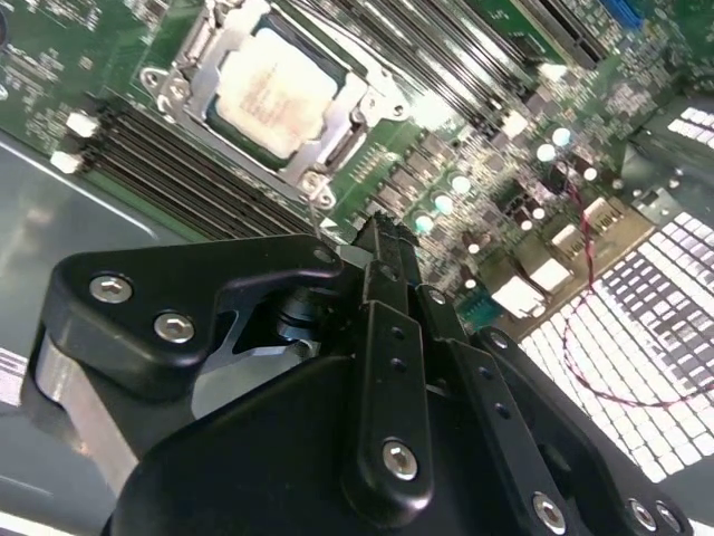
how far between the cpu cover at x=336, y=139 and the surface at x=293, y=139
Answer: Around 0.019 metres, point to point.
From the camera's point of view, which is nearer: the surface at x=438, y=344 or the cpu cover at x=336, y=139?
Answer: Should be the surface at x=438, y=344.
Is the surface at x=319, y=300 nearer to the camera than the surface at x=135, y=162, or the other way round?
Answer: That would be the surface at x=319, y=300.
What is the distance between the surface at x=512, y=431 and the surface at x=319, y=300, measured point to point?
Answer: Around 0.052 metres.
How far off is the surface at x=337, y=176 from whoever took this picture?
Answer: About 0.216 metres from the camera.
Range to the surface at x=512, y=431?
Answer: Somewhere near 0.078 metres.
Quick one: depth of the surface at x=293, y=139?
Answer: Close to 0.200 metres.
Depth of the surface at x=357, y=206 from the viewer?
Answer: Roughly 0.225 metres.
